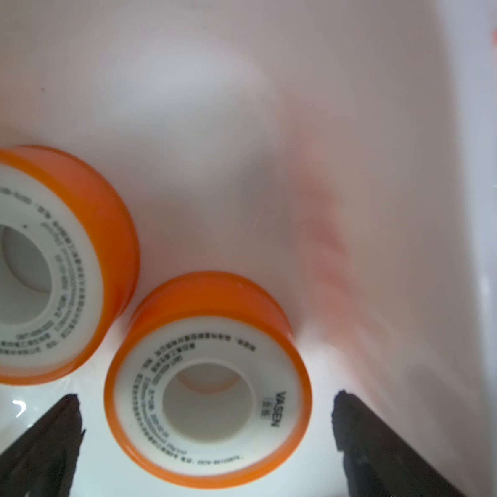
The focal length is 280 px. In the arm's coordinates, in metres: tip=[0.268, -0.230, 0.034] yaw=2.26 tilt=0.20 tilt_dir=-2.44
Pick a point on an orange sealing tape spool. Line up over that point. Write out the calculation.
Orange sealing tape spool: at (6, 247)
Where the gripper would land: (217, 408)
Offset right in the image ≈ -0.072 m
Offset up in the image ≈ 0.049 m
Image right, in the arm's axes = (cos(yaw), sin(yaw)) = (cos(2.26), sin(2.26)) = (-0.636, 0.772)
Image up, in the arm's axes = (-sin(yaw), cos(yaw)) = (-0.772, -0.636)
Move = offset right · image right + offset up · image up = -0.072 · (-0.636, 0.772) + 0.049 · (-0.772, -0.636) = (0.008, -0.087) m
Goal = tip + move = (0.268, -0.230) + (0.008, -0.087) = (0.276, -0.317) m
Length of the move = √(0.008² + (-0.087)²) = 0.087 m
Lined up before the move (within 0.02 m)? 0.087 ≥ 0.02, so no
